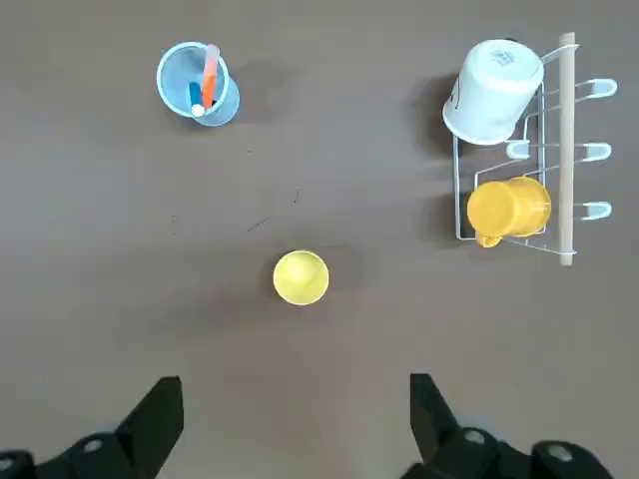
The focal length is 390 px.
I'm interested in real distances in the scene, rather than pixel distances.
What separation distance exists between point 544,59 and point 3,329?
0.871m

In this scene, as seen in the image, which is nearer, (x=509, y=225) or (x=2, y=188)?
(x=509, y=225)

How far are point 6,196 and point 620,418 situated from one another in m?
1.056

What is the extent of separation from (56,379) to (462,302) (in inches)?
26.85

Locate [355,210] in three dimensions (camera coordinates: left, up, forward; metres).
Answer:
(-0.054, 0.048, 0.596)

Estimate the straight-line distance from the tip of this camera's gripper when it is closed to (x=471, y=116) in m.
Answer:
0.411

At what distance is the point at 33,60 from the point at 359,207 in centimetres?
52.8

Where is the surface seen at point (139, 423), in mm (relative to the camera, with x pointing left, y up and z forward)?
(51, -51, 108)

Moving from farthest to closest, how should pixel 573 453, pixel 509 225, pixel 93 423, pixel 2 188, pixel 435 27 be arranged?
pixel 93 423 → pixel 2 188 → pixel 435 27 → pixel 509 225 → pixel 573 453

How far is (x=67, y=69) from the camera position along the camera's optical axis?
0.566 m

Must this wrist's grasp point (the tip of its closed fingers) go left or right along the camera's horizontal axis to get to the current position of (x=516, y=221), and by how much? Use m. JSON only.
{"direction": "right", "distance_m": 0.231}

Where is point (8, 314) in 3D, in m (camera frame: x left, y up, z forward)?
(0.507, -0.120, 0.623)

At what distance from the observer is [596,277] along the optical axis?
60.9 cm

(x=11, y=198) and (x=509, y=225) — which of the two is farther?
(x=11, y=198)

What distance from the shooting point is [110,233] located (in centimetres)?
60.2

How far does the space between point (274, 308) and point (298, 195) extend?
0.186 m

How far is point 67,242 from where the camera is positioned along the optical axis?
605mm

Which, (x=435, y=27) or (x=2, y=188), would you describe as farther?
(x=2, y=188)

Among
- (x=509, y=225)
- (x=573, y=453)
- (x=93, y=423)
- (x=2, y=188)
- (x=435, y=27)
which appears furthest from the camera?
(x=93, y=423)

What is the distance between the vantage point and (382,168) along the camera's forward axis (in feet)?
1.924

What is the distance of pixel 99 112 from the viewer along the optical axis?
575 mm

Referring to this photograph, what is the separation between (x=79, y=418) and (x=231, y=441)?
26.0 cm

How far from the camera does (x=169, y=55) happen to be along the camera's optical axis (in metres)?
0.474

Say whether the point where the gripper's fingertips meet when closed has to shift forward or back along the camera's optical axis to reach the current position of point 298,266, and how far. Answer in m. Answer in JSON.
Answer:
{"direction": "forward", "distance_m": 0.437}

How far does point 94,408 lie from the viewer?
64.8 cm

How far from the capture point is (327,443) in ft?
2.154

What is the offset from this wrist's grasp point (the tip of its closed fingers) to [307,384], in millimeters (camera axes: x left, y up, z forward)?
(14, -184, 485)
